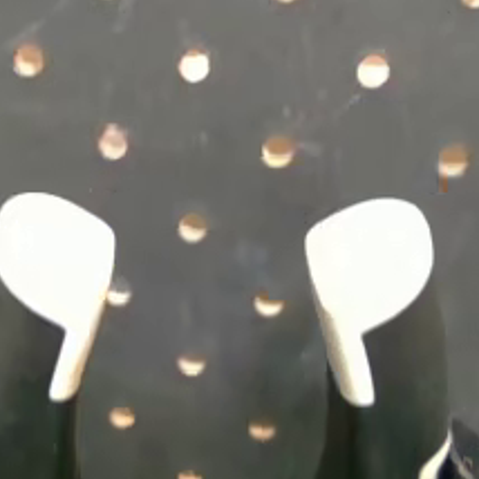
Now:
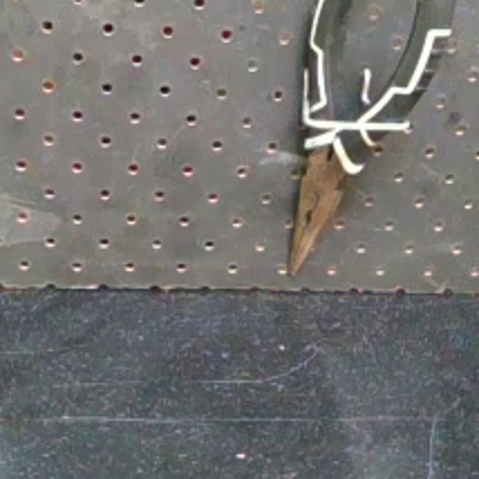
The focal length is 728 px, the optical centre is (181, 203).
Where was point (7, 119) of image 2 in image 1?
out of view
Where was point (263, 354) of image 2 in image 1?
out of view
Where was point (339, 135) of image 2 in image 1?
out of view
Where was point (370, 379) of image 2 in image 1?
out of view
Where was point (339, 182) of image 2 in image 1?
out of view
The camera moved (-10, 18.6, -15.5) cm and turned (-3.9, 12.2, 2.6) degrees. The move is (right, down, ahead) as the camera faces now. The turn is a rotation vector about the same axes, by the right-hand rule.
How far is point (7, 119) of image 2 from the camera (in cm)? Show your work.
In image 1: out of view, so can't triangulate
Estimated depth ≈ 33.0 cm
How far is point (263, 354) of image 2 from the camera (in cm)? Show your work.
In image 1: out of view, so can't triangulate
Estimated depth ≈ 33.8 cm
